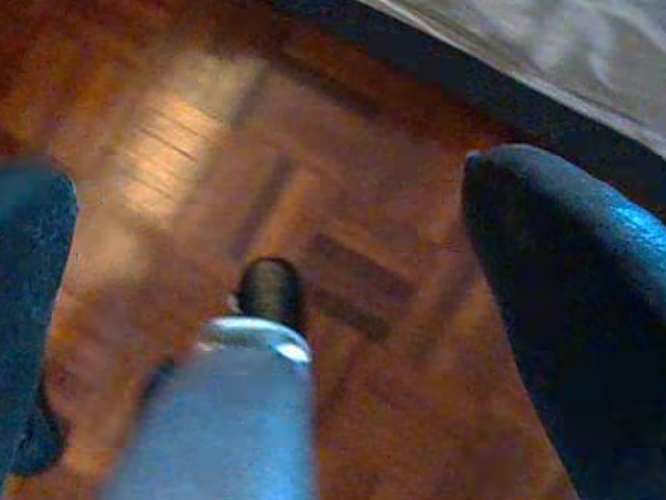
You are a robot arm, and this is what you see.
At what distance from the camera does point (102, 351) appear?
a: 104 centimetres
b: 171 centimetres
c: 282 centimetres
d: 63 centimetres
d
Okay, point (294, 134) versus point (631, 435): which one's closer to the camera?
a: point (631, 435)
b: point (294, 134)
a
How far are point (145, 323) and point (631, 435) from each other?
a: 395 centimetres
b: 114 centimetres
c: 212 centimetres
d: 61 centimetres
d
